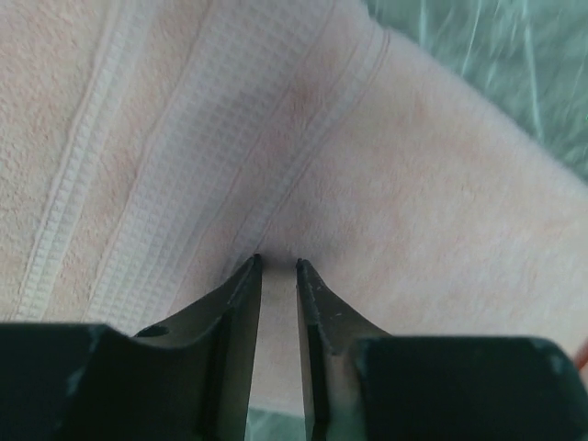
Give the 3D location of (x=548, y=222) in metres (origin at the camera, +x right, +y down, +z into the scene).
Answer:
(0.142, 0.000, 0.196)

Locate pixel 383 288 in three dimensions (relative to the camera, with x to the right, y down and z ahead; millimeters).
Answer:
(45, 33, 177)

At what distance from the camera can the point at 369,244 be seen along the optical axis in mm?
163

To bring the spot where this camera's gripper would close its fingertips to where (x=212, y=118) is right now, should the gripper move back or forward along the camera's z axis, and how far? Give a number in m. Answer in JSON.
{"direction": "back", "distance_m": 0.024}

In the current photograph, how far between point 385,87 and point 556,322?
0.20 metres

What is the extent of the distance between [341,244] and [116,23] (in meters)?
0.12

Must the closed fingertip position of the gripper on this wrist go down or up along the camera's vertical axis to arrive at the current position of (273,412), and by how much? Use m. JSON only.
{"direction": "down", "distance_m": 0.086}

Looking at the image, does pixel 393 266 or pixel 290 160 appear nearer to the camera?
pixel 290 160

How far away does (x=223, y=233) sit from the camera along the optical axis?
0.14 metres

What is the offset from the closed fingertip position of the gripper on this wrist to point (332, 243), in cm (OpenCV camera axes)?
(2.3, -0.9, 0.8)

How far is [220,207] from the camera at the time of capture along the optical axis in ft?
0.45

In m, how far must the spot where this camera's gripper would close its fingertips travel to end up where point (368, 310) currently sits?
0.06

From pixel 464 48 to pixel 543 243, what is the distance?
0.407 feet

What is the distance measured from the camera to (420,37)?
0.448ft

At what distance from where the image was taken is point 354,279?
169 mm

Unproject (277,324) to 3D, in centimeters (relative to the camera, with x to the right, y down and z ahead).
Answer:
(-0.7, 4.8, 16.9)

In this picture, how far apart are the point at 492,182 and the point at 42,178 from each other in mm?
186

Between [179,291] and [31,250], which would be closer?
[31,250]

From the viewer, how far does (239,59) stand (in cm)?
12.0

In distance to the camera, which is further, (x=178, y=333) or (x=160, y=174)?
(x=160, y=174)

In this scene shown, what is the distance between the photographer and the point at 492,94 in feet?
0.51

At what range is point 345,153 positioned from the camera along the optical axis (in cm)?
14.3

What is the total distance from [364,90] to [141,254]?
4.11 inches

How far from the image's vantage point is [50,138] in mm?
114

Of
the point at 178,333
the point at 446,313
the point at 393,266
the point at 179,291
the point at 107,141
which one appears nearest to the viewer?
the point at 178,333

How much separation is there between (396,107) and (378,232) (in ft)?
0.18

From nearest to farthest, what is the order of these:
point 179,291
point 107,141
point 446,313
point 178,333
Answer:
point 178,333 → point 107,141 → point 179,291 → point 446,313
